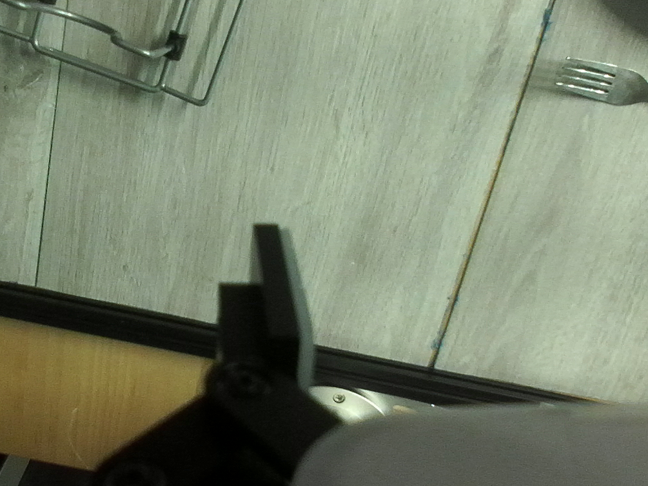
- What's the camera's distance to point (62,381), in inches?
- around 20.9 inches
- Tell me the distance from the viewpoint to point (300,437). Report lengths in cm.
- around 9.5 centimeters
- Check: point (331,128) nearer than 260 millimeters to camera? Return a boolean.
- false
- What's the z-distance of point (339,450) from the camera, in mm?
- around 78 millimeters
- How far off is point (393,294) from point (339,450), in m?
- around 0.455 meters
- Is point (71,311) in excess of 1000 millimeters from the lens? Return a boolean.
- false
